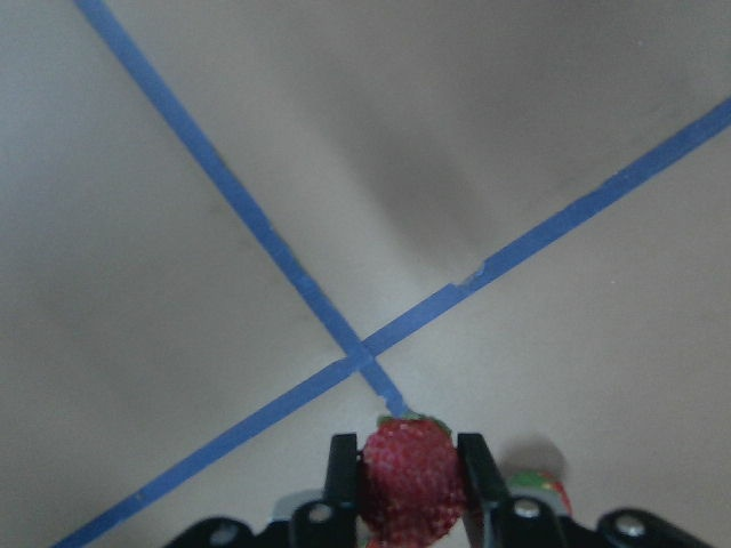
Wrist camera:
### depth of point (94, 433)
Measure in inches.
About 10.2 in.

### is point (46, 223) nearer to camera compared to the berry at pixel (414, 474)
No.

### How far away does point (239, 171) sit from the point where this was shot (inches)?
8.8 in, roughly.

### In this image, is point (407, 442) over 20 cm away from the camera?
No.

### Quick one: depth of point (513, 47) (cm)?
Roughly 20.7 cm from the viewpoint.

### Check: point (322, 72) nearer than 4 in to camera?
No.

